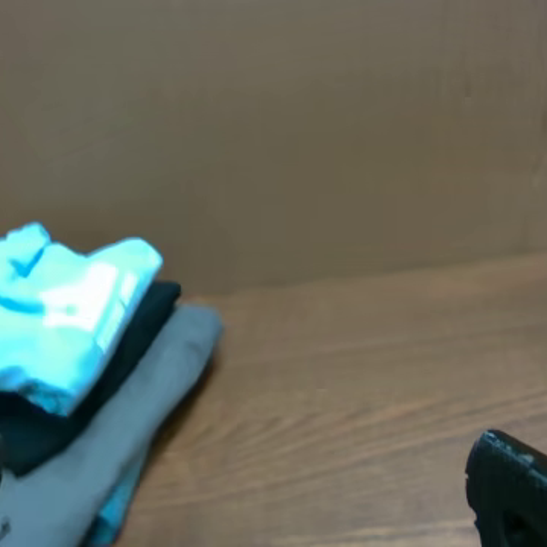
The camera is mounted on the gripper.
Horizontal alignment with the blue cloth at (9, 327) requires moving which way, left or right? left
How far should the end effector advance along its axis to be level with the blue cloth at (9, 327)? 25.6 centimeters from the fingertips.
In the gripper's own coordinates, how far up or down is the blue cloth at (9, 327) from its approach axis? The gripper should go 13.4 centimeters down.
